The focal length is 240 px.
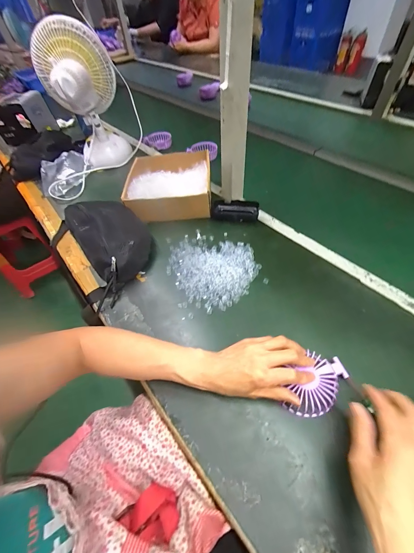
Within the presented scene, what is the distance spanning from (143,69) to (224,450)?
7.440 ft

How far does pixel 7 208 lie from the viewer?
1025 mm

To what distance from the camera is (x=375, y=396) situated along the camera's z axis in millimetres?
285

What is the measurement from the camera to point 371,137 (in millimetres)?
920

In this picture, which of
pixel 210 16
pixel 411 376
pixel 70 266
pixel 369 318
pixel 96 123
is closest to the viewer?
pixel 411 376

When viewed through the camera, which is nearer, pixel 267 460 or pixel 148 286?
pixel 267 460

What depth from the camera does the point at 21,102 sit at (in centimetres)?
85.0

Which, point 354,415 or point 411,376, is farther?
point 411,376

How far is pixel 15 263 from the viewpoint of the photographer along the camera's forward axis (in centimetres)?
140.6

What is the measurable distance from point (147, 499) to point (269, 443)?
17.8cm

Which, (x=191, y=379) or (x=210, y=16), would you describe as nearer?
(x=191, y=379)

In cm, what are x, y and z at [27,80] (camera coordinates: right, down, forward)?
(-102.5, -112.0, 139.3)

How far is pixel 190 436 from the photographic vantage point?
0.33 metres

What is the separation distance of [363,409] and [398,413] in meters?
0.03

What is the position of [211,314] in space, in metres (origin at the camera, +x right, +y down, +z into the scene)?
(0.008, 0.068, 0.438)

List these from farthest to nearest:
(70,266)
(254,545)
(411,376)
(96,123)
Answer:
(96,123), (70,266), (411,376), (254,545)

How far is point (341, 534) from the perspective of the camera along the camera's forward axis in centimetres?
26.6

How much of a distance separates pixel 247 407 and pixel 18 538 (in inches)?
10.29

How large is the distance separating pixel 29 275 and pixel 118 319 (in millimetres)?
1152

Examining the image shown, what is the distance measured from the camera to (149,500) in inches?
12.68

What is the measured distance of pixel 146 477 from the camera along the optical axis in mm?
377

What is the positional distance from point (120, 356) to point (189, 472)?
7.95 inches

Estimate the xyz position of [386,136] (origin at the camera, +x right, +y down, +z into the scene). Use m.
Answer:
(0.658, -0.511, 0.892)
